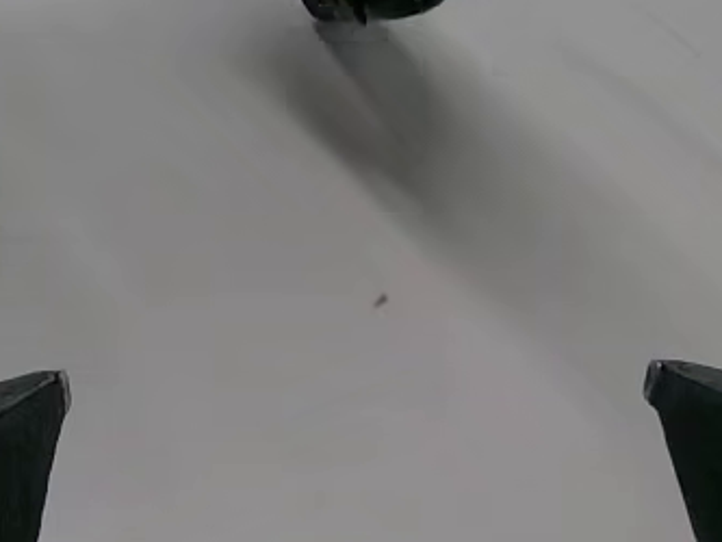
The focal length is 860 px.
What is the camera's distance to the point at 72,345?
26.9 centimetres

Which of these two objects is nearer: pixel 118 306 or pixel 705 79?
pixel 118 306

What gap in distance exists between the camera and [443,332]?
29.4 cm

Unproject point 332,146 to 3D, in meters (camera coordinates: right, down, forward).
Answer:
(-0.012, -0.050, 0.345)

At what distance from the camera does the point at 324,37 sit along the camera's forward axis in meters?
0.387

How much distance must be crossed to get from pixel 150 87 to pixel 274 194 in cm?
7.7

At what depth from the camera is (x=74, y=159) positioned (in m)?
0.320

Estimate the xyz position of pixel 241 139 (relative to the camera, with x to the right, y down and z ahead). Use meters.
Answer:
(-0.048, -0.052, 0.340)

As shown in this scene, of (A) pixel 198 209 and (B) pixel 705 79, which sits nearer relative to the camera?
(A) pixel 198 209

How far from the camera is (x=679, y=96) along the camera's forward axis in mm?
404

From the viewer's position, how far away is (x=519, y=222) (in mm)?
335

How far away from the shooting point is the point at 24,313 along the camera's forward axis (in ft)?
0.900

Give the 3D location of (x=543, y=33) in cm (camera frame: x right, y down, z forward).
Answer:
(8.5, -11.2, 41.7)

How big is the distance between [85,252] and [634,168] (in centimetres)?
22.5

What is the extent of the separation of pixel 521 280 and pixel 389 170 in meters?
0.069

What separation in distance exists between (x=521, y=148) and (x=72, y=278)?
7.49 inches

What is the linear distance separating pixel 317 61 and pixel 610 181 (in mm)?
133

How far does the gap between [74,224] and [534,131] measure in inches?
7.66

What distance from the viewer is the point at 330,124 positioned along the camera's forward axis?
0.353m

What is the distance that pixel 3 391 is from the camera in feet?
0.303
